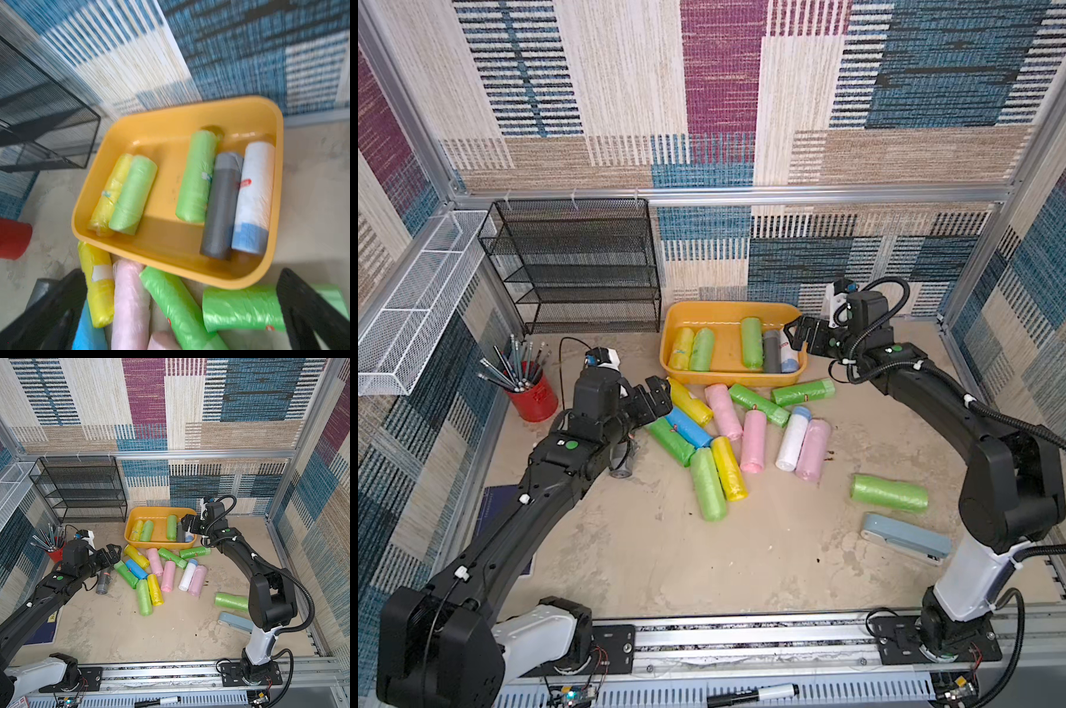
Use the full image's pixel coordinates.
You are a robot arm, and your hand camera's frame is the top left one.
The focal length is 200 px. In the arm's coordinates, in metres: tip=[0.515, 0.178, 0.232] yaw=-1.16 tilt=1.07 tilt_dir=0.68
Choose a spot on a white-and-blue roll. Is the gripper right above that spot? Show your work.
White-and-blue roll: at (254, 194)
Going straight down, the gripper lands at: (246, 295)
Gap right in the picture ≈ 0.029 m
Gap up in the picture ≈ 0.109 m
Picture right, in the arm's axes = (cos(yaw), sin(yaw)) = (cos(-1.16), sin(-1.16)) = (0.399, -0.917)
Picture up, in the arm's axes = (-sin(yaw), cos(yaw)) = (0.917, 0.399)
Move = gap right * picture right + gap up * picture up = 0.029 * (0.399, -0.917) + 0.109 * (0.917, 0.399) = (0.112, 0.017) m
New position = tip + move = (0.515, 0.178) + (0.112, 0.017) = (0.627, 0.195) m
Length of the move = sqrt(0.112^2 + 0.017^2) = 0.113 m
Lined up (within 0.02 m)? 0.113 >= 0.02, so no
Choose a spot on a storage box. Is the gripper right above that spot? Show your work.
Storage box: at (171, 133)
Going straight down, the gripper lands at: (246, 295)
Gap right in the picture ≈ -0.112 m
Gap up in the picture ≈ 0.277 m
Picture right, in the arm's axes = (cos(yaw), sin(yaw)) = (cos(-1.16), sin(-1.16)) = (0.399, -0.917)
Picture up, in the arm's axes = (-sin(yaw), cos(yaw)) = (0.917, 0.399)
Move = gap right * picture right + gap up * picture up = -0.112 * (0.399, -0.917) + 0.277 * (0.917, 0.399) = (0.209, 0.213) m
New position = tip + move = (0.515, 0.178) + (0.209, 0.213) = (0.724, 0.391) m
Length of the move = sqrt(0.209^2 + 0.213^2) = 0.298 m
Lined up (within 0.02 m)? 0.298 >= 0.02, so no
